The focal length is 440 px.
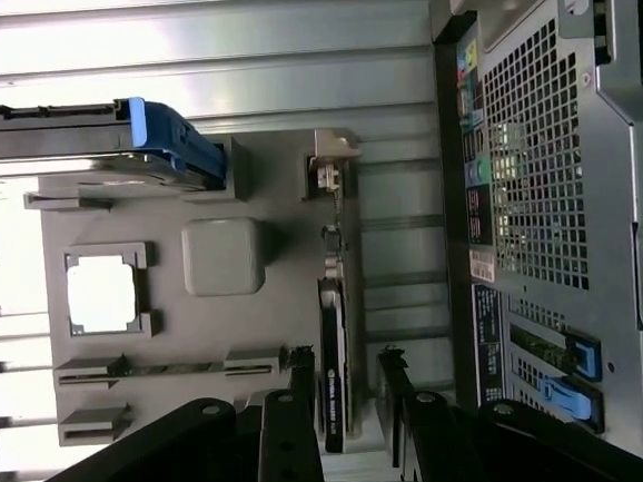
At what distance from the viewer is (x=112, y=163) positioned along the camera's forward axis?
0.156 meters

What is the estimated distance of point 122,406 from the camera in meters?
0.305

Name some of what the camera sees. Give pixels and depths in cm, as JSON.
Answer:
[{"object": "square processor chip", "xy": [102, 293], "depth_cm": 28.7}, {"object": "silver hard drive", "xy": [78, 115], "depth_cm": 14.9}, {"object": "open computer case", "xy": [545, 187], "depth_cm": 19.4}, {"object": "grey holder tray", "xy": [267, 198], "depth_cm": 29.9}]

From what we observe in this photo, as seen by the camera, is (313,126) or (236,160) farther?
(313,126)

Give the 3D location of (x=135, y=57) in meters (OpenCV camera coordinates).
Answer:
(-0.129, -0.127, 0.300)

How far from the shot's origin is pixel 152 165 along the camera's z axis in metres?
0.167

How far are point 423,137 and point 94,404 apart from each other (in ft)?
0.969

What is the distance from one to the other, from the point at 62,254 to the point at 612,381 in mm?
311

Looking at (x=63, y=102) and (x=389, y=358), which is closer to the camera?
(x=389, y=358)

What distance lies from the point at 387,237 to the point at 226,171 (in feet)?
0.391

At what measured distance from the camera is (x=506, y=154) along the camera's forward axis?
0.230 m

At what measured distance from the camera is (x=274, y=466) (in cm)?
7.7

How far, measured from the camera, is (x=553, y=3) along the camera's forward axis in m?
0.173

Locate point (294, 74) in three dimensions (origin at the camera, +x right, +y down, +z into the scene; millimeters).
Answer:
(-19, -115, 301)

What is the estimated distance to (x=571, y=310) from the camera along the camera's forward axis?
0.181 m

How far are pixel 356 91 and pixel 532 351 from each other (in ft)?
0.663

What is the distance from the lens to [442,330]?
1.015ft
